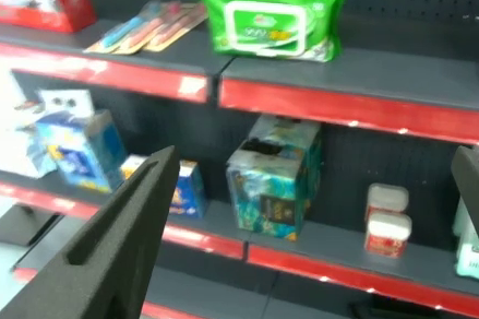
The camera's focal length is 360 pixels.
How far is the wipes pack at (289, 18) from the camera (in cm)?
52.0
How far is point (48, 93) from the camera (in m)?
0.79
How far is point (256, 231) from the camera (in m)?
0.78
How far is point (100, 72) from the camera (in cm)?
55.5
